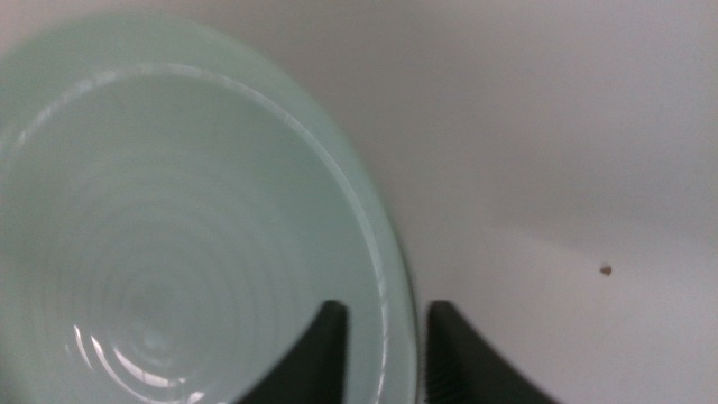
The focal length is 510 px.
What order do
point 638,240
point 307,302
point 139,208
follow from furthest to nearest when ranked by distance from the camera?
point 139,208
point 307,302
point 638,240

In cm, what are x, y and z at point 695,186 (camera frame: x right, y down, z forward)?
(9.7, -0.5, 14.3)

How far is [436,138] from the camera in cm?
16.3

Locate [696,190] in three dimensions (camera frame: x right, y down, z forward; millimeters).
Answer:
(97, -4, 143)

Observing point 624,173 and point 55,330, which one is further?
point 55,330

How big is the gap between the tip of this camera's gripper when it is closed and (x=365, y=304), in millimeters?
42

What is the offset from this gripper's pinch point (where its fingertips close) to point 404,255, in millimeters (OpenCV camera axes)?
(10, -16, 44)

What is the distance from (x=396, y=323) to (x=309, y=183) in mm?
54

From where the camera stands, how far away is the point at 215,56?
18.4cm

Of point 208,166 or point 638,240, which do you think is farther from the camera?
point 208,166

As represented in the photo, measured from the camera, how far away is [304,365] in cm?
8.6

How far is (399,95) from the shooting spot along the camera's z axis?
0.17 metres

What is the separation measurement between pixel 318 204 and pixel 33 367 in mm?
129

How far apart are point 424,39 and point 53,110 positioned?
0.15 m

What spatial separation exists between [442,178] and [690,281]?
75mm

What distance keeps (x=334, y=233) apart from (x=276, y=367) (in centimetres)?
8.2

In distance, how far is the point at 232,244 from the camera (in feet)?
0.58

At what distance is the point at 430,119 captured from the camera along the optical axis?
0.16 meters

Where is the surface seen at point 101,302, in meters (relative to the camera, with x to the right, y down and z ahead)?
(-0.094, 0.037, 0.191)

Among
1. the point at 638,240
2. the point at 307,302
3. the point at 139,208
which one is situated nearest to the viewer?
the point at 638,240

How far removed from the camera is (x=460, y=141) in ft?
0.53

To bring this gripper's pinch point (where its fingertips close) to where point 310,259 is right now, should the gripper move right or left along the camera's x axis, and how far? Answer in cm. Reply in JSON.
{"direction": "left", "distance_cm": 2.1}

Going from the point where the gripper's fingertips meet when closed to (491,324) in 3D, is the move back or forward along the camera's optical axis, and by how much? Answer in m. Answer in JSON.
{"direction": "forward", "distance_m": 0.036}

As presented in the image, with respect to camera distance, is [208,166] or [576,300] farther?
[208,166]

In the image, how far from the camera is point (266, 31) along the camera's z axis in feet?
0.59

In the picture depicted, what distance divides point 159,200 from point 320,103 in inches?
2.73

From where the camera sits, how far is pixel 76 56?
0.20 m
